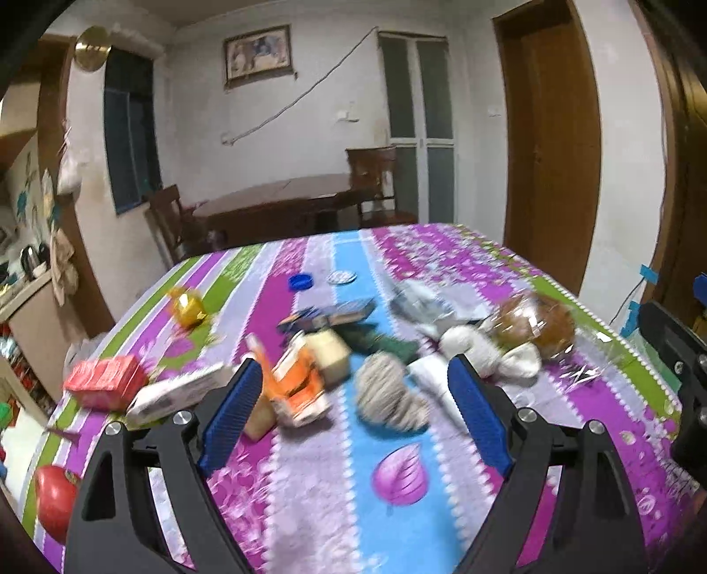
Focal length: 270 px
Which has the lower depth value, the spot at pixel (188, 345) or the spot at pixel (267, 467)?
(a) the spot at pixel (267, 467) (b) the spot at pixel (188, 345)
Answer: (a) the spot at pixel (267, 467)
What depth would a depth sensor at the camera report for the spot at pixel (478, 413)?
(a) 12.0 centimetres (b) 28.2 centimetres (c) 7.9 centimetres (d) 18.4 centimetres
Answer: (c) 7.9 centimetres
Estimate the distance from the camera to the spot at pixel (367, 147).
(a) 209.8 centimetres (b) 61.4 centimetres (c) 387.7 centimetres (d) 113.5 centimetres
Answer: (a) 209.8 centimetres
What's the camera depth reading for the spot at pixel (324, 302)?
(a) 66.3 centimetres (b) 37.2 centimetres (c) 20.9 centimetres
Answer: (b) 37.2 centimetres
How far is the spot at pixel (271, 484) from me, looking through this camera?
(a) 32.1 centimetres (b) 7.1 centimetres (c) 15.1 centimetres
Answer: (c) 15.1 centimetres
